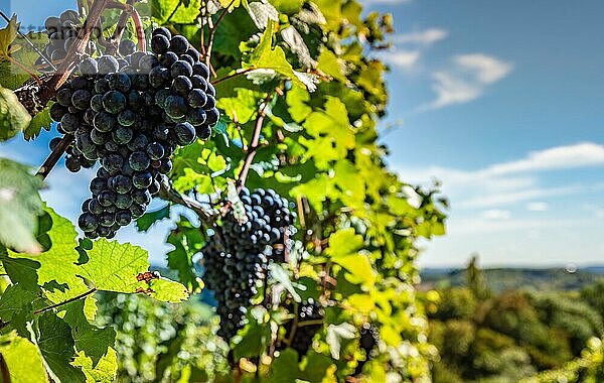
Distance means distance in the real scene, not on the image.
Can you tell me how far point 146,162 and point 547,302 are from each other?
65.2 ft

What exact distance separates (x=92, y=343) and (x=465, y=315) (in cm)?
1790

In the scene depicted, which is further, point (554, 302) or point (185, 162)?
point (554, 302)

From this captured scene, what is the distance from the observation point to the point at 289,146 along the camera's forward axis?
1.24 meters

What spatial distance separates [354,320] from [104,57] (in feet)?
5.06

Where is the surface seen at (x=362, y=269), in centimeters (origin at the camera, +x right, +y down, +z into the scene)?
(13, 17, 132)

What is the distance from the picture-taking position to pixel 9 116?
1.24 ft

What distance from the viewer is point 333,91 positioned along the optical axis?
3.68 ft

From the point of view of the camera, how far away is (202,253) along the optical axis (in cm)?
104

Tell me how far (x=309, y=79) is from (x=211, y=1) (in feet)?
0.56

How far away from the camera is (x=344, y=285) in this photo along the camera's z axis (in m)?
1.35

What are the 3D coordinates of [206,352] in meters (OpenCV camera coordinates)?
(-0.65, 1.09, 4.11)

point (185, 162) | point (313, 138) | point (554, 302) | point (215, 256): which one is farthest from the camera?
point (554, 302)

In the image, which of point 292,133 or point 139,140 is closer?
point 139,140

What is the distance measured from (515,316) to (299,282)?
1742 centimetres

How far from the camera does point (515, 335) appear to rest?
16.7 metres

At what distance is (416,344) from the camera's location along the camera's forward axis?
144 inches

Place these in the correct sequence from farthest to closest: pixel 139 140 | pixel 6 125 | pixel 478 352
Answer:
pixel 478 352 > pixel 139 140 > pixel 6 125

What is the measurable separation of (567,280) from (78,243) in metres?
34.5

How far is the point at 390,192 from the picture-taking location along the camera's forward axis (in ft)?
5.55

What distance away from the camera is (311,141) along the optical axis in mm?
1225

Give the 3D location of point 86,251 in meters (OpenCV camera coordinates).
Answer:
(-0.18, 0.05, 0.51)

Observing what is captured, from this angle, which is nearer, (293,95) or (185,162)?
(185,162)
